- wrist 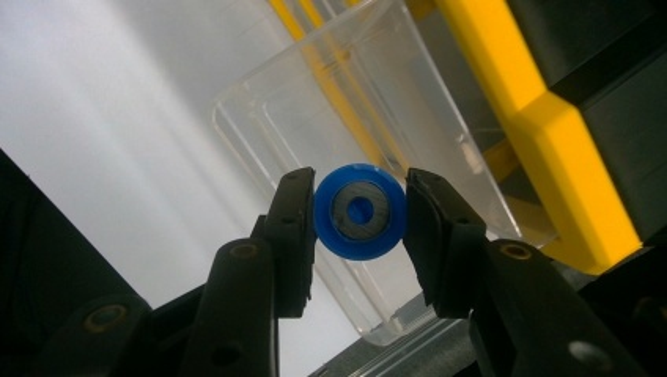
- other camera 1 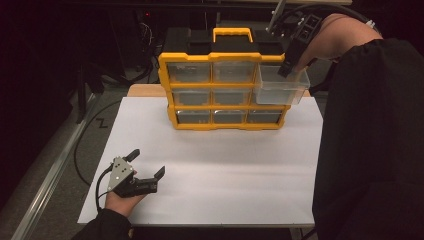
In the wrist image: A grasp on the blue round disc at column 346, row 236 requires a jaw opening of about 2.4 centimeters.
